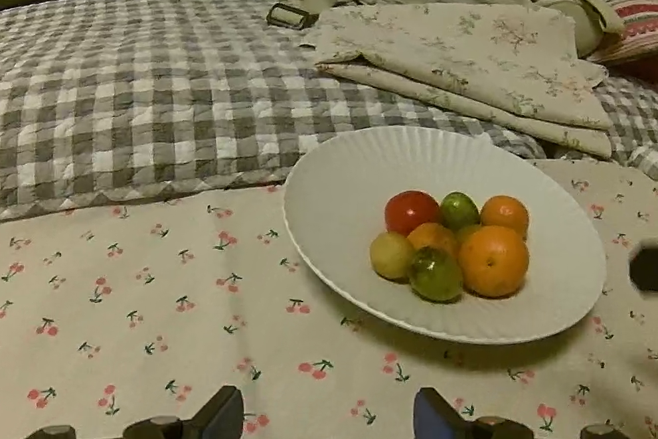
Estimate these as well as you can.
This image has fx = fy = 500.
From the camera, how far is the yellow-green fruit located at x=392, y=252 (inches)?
10.7 inches
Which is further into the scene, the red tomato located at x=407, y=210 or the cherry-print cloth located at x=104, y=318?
The red tomato
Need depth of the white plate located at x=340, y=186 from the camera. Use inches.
12.9 inches
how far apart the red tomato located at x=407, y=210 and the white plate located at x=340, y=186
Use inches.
1.9 inches
